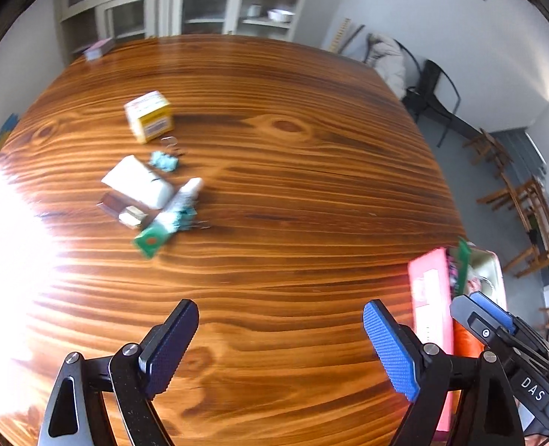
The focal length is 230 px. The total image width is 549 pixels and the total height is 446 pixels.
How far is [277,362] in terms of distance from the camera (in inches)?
6.91

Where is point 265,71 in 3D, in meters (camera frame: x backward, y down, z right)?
(-0.371, -0.291, -0.019)

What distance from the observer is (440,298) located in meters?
0.190

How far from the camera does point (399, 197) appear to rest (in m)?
0.298

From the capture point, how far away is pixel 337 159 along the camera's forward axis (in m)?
0.299

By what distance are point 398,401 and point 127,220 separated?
0.347 metres

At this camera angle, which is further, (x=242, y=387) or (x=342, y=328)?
(x=342, y=328)

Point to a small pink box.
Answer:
(99,48)

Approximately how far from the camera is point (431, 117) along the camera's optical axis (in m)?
1.958

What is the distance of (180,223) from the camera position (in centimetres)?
20.3

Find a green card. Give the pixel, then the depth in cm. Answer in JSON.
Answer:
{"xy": [152, 240], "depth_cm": 18.9}

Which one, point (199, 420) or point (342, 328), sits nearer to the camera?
point (199, 420)

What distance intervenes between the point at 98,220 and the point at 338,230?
0.868 ft

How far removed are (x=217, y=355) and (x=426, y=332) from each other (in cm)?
22.4

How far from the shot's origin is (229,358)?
16.9 cm

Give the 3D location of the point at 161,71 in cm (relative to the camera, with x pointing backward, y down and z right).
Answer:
(-31.8, -28.3, -20.8)

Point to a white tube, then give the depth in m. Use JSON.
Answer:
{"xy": [183, 199], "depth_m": 0.210}

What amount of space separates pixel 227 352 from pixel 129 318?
0.094m

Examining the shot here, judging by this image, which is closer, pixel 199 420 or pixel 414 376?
pixel 414 376

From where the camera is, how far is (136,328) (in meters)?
0.160

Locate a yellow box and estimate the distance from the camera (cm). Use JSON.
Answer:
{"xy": [150, 119], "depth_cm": 22.5}

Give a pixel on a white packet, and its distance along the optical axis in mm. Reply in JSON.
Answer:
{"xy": [139, 183], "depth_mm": 205}
